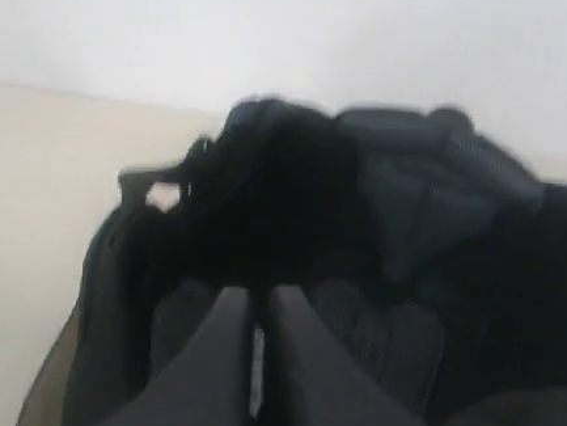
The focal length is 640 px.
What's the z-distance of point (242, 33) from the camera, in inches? about 24.6 in
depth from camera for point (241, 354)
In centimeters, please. about 9.0 cm
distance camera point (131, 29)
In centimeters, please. about 62.6 cm
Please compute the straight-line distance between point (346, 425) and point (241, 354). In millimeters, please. about 23 mm
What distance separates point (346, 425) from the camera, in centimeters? about 7.1 cm
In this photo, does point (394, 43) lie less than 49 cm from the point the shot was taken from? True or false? false
